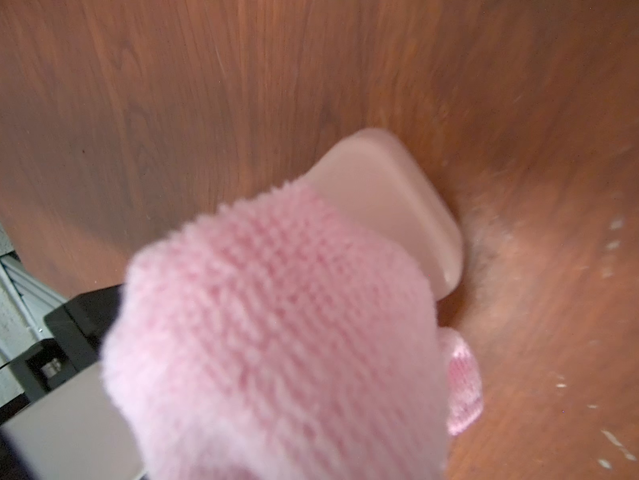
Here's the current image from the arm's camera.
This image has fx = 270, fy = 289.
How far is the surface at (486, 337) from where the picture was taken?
Approximately 13.0 centimeters
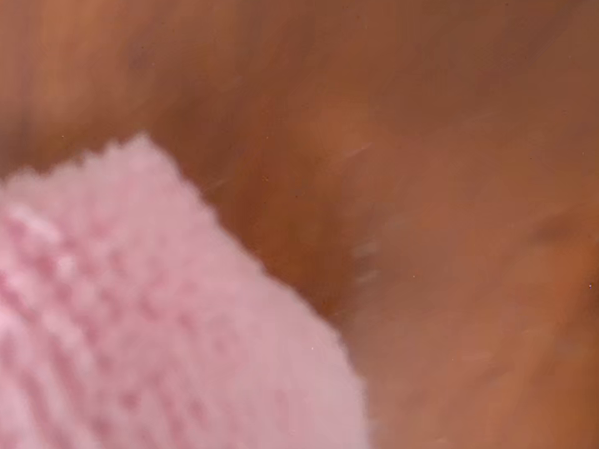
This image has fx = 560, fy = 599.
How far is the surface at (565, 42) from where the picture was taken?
Approximately 15.7 centimeters
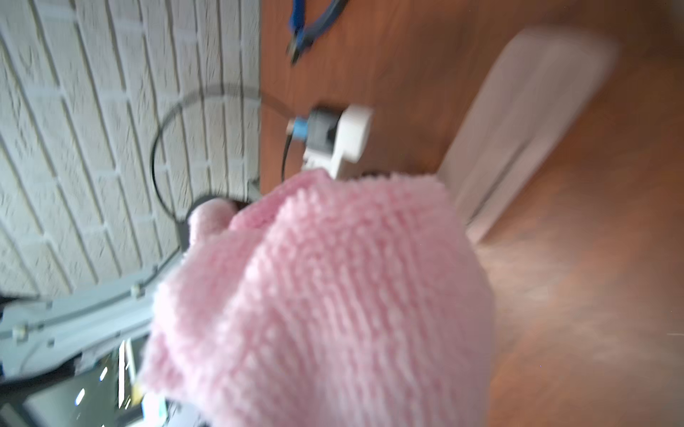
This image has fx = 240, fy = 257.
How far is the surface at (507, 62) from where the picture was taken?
Approximately 18.4 centimeters
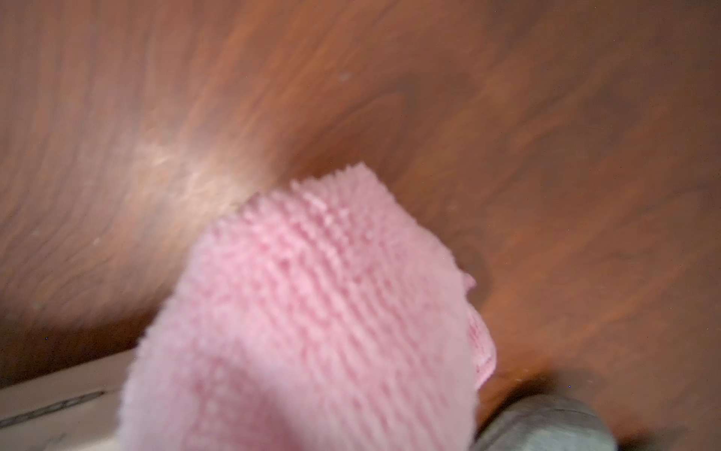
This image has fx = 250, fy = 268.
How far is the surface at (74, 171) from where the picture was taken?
Approximately 7.9 centimeters
